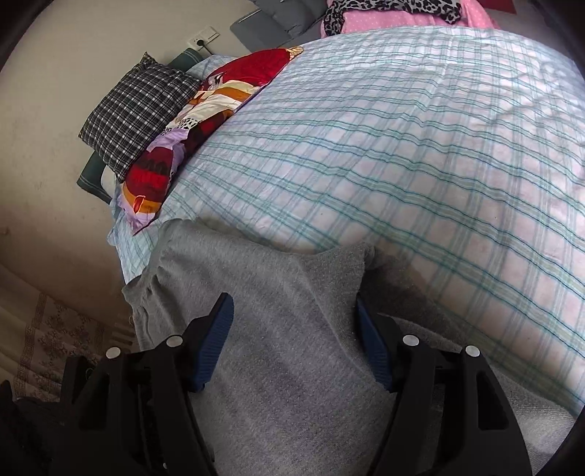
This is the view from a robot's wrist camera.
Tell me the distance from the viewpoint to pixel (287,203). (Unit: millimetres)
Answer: I'd estimate 241 mm.
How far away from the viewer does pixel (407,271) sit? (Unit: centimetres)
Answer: Roughly 14.3 cm.
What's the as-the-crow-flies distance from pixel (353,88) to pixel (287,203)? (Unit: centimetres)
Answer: roughly 23.5 cm
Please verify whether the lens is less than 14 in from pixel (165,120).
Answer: No
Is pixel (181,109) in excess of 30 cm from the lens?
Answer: Yes
